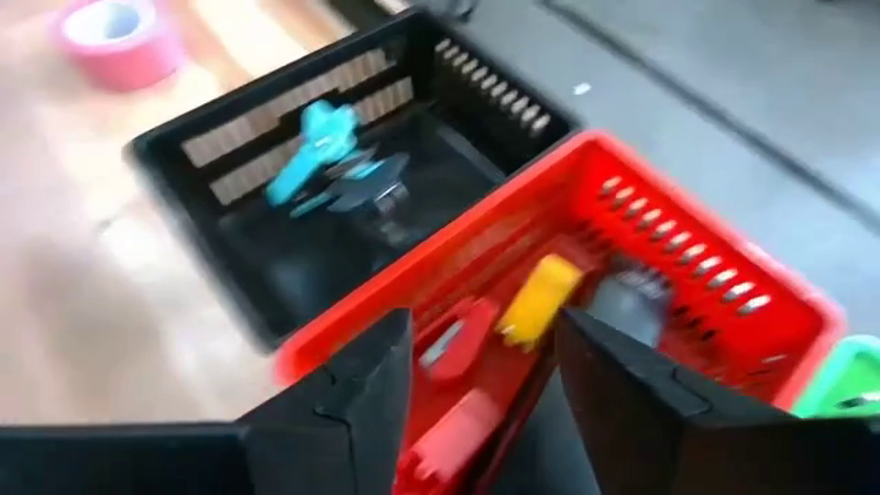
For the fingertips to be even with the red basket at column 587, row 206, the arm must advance 0.098 metres.
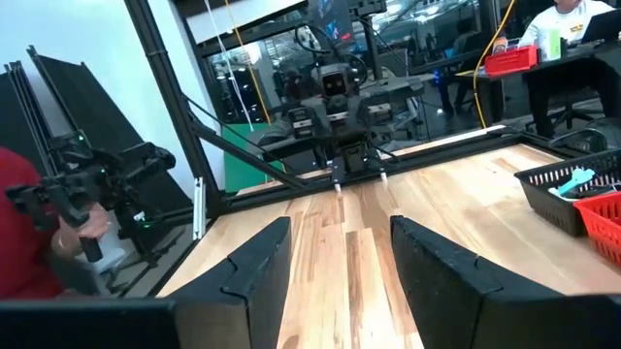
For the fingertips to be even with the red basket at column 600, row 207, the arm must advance 0.203 metres.
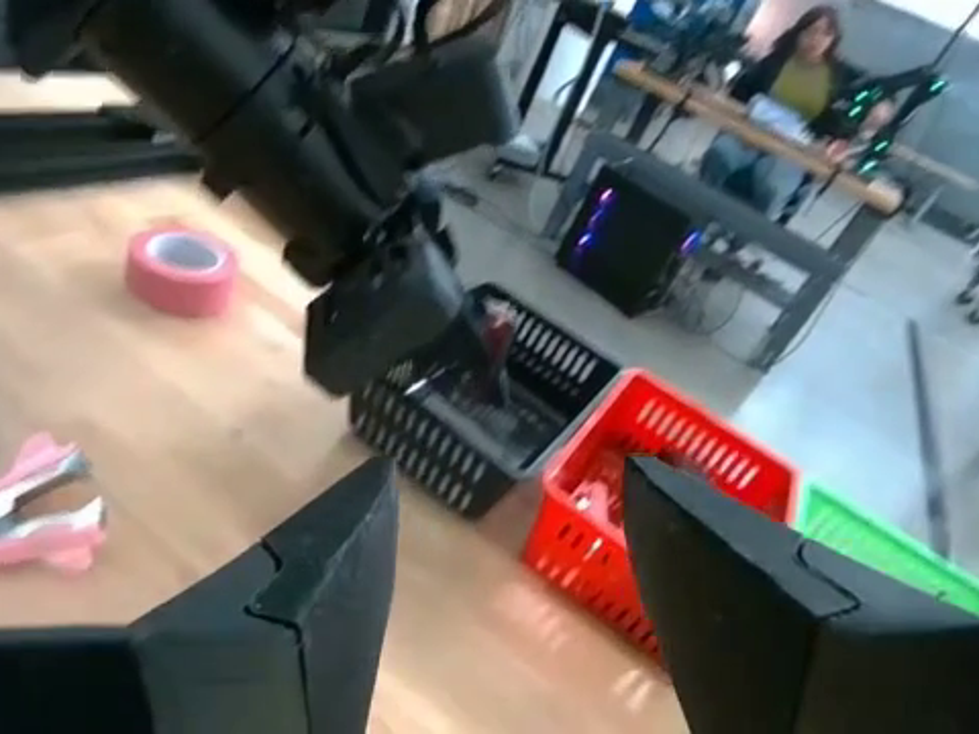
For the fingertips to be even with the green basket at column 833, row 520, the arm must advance 0.226 metres.
